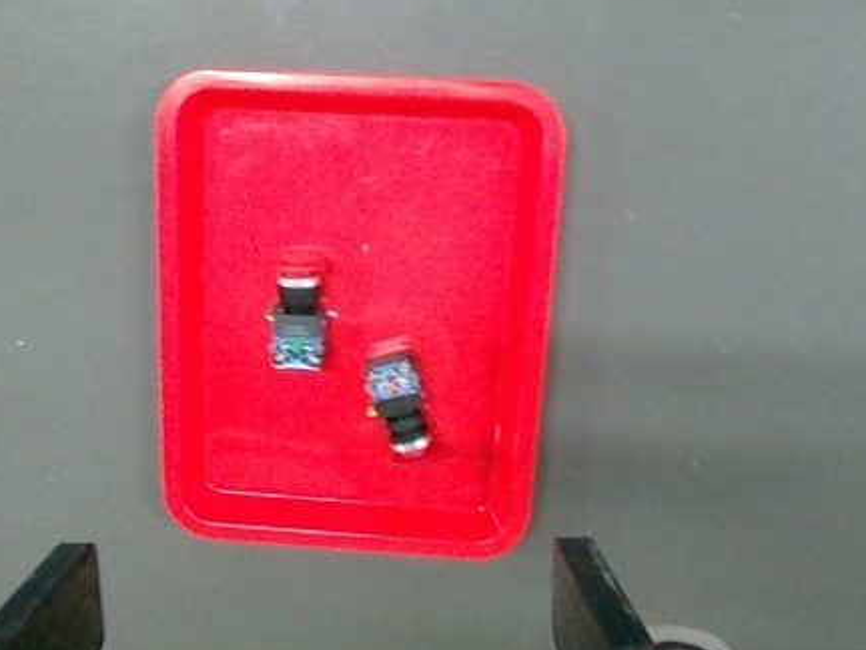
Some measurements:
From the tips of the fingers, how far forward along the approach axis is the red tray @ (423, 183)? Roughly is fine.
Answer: 15 in
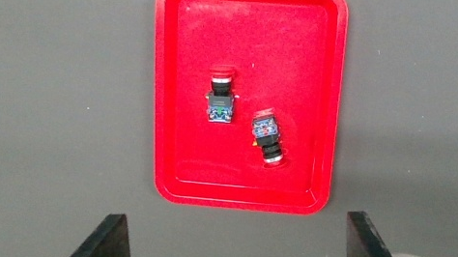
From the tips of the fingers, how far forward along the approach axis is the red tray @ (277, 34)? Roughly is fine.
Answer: 15 in
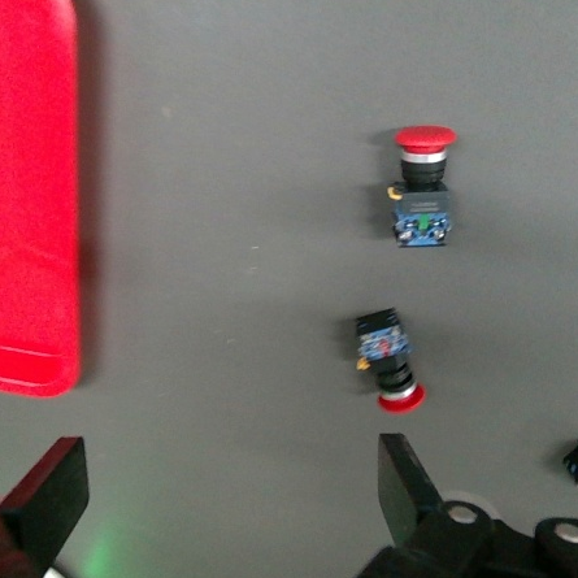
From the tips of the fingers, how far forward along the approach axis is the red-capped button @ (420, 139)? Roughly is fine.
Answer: 7 in
